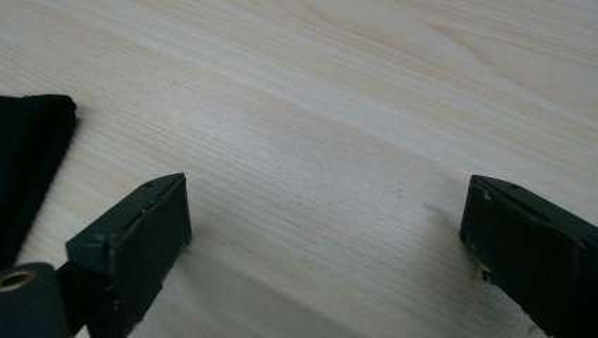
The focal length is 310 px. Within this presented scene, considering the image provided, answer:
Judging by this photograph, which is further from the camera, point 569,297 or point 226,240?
point 226,240

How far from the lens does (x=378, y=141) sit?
0.12 m

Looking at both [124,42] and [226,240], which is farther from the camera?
[124,42]

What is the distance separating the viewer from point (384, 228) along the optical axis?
102 mm

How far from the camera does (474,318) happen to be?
0.294ft

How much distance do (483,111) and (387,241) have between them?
69mm

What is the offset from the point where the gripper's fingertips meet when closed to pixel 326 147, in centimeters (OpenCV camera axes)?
(0.2, -1.5, 0.3)

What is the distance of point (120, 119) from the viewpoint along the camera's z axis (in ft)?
0.40

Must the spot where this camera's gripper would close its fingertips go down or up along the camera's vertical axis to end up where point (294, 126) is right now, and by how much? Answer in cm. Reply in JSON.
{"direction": "up", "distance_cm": 2.3}

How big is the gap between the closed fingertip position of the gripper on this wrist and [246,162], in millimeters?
29

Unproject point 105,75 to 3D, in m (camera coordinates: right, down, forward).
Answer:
(-0.083, -0.040, 0.131)

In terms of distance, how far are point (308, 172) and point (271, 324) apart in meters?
0.05

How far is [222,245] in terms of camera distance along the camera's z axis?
99mm

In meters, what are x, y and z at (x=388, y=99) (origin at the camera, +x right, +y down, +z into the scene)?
(0.037, -0.028, 0.125)

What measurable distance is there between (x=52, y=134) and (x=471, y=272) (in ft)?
0.50

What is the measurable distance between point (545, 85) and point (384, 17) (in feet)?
0.25

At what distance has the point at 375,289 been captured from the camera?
93 millimetres

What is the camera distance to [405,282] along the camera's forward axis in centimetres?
9.4

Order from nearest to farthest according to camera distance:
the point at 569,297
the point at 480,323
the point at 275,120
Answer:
the point at 569,297 → the point at 480,323 → the point at 275,120

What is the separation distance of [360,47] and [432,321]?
0.11 meters

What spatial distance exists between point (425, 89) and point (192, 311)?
0.12 meters

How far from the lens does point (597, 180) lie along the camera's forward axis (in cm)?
10.9

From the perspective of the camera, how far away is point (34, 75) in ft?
0.43

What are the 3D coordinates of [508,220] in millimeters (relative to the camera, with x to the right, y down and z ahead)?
(49, 12, 70)

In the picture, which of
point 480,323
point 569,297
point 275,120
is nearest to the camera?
point 569,297

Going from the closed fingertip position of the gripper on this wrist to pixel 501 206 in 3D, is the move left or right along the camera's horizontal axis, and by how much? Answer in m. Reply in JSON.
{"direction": "right", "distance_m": 0.039}

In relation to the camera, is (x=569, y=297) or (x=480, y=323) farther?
(x=480, y=323)
